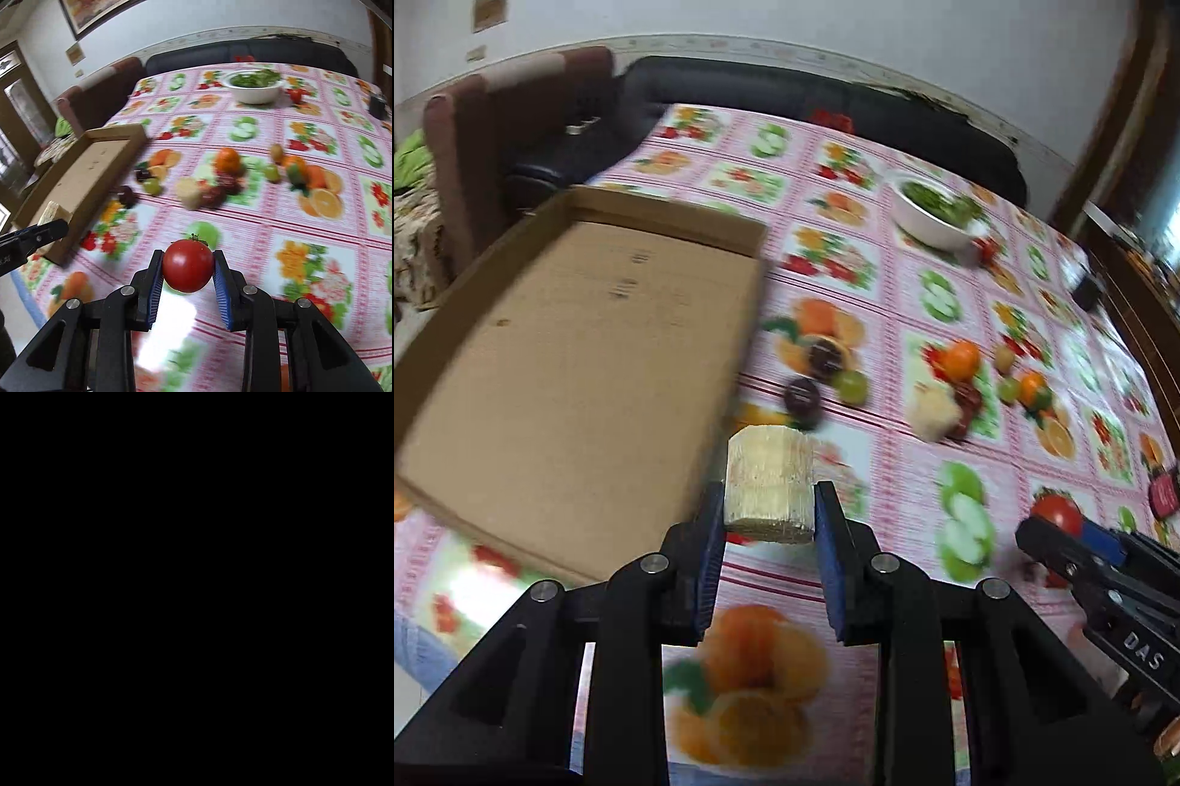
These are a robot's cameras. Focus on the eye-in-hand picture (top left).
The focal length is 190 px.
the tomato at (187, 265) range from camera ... 0.096 m
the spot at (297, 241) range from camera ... 0.168 m
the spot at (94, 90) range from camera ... 1.164 m
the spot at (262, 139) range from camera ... 0.285 m
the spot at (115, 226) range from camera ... 0.237 m
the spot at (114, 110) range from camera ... 1.377 m
